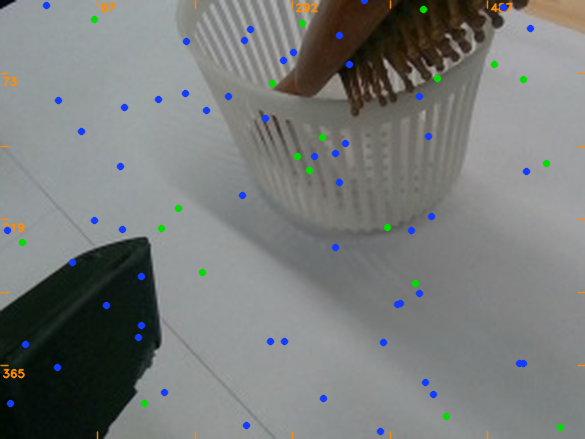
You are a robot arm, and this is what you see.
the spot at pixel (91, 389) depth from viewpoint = 7.3 centimeters
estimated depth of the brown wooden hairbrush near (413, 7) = 13.7 centimeters
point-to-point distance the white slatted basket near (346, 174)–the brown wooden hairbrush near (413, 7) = 7.7 centimeters
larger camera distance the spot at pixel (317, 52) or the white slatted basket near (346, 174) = the white slatted basket near (346, 174)
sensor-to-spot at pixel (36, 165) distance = 32.6 centimeters
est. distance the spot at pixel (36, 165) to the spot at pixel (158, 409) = 19.1 centimeters
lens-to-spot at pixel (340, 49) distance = 15.2 centimeters
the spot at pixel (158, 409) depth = 21.6 centimeters
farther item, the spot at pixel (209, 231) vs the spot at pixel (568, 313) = the spot at pixel (209, 231)
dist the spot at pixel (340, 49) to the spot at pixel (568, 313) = 15.0 centimeters
